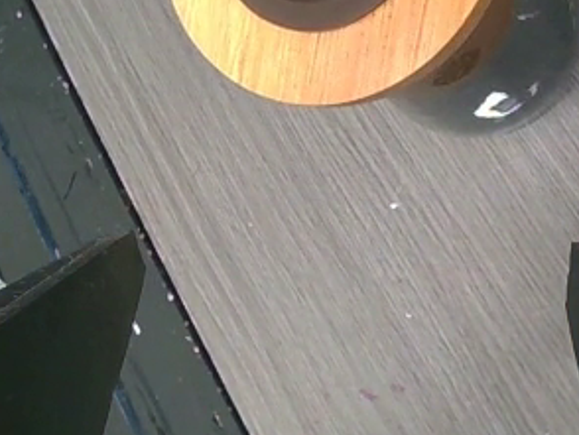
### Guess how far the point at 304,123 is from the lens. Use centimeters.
36.8 centimeters

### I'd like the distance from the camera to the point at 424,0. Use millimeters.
185 millimeters

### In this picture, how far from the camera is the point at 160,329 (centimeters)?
41.7 centimeters

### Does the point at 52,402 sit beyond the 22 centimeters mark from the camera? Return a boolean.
false

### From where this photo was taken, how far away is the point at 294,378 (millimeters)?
377 millimeters

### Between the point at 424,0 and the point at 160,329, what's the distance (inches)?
10.9 inches

